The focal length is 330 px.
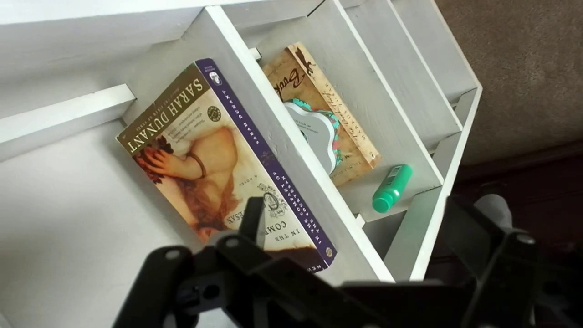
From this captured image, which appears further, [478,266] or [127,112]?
[127,112]

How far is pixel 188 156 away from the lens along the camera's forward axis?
0.31 meters

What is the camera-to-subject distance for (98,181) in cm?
35.5

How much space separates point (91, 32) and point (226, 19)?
102 millimetres

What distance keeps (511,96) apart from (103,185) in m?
0.93

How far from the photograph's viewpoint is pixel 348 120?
1.470 feet

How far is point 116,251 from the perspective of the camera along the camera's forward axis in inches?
13.66

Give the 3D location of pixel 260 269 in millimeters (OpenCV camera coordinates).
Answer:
(-9, 29, 94)

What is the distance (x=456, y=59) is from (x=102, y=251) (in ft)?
2.85

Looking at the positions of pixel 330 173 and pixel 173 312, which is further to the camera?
pixel 330 173

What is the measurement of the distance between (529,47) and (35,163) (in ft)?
3.19

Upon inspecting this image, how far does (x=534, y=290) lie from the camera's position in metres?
0.09

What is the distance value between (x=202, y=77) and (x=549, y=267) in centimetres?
24.4

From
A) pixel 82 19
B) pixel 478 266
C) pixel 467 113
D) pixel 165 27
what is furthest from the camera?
pixel 467 113

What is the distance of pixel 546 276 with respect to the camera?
0.10 metres

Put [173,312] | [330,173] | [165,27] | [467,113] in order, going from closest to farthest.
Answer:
[173,312] < [165,27] < [330,173] < [467,113]

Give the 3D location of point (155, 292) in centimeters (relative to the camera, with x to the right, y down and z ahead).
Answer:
(-3.7, 3.4, 9.0)

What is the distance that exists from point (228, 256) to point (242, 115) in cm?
18.8

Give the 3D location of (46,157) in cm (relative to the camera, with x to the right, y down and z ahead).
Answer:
(-24.3, -0.9, 32.8)

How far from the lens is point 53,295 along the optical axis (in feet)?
0.99

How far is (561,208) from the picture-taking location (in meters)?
0.70

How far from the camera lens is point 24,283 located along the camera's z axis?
0.29 meters
